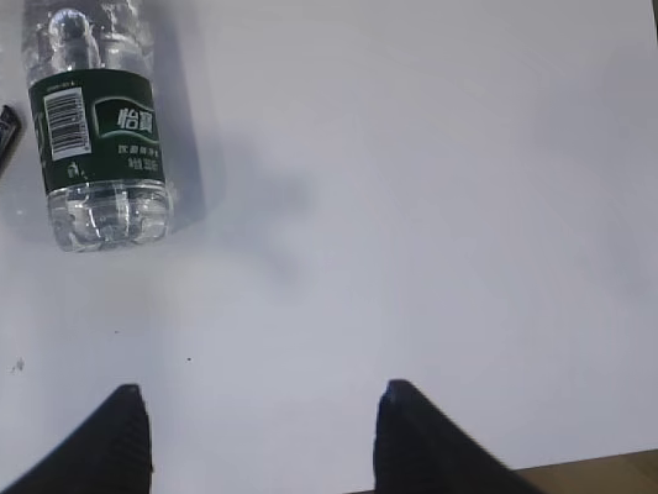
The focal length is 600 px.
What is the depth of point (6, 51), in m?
0.35
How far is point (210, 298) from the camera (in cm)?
34.9
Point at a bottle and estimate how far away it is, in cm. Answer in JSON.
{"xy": [85, 48], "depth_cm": 29.2}
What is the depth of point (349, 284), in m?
0.35
